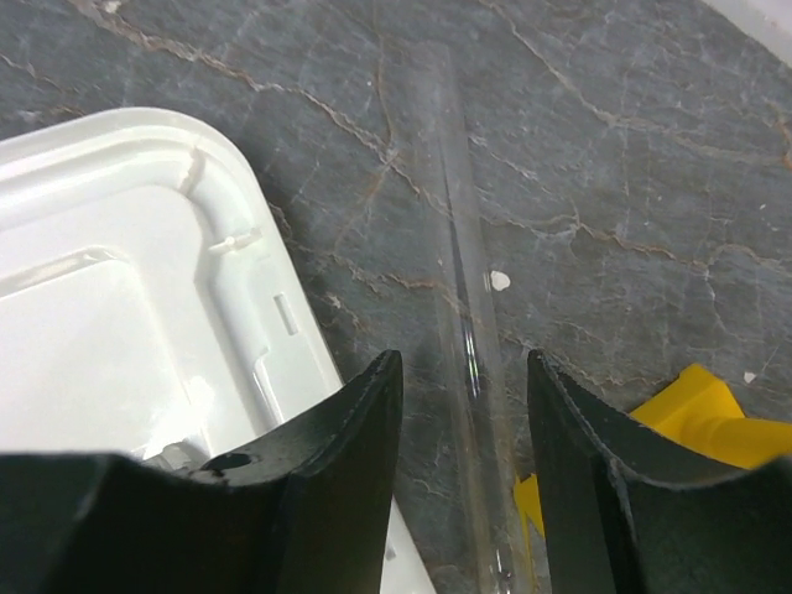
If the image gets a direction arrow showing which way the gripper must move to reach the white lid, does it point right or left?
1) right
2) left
2)
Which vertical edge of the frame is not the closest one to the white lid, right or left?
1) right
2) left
1)
